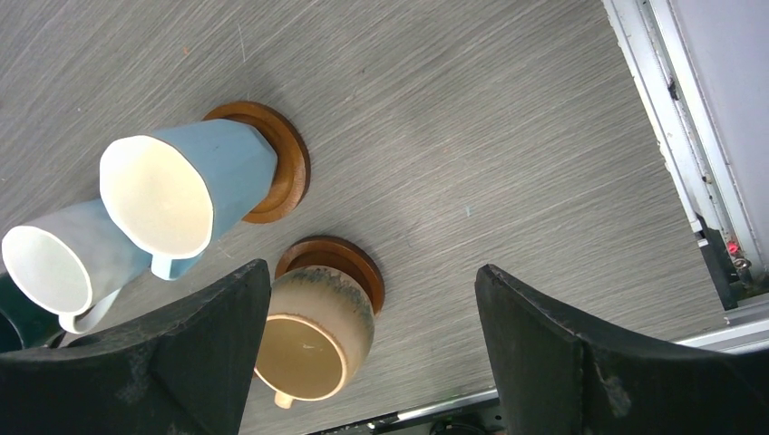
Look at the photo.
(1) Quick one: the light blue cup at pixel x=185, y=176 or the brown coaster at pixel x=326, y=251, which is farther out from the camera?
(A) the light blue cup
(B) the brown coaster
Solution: B
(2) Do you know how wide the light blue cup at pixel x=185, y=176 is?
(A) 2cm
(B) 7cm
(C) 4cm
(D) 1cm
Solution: B
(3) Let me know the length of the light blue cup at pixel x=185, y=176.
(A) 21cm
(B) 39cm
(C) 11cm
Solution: C
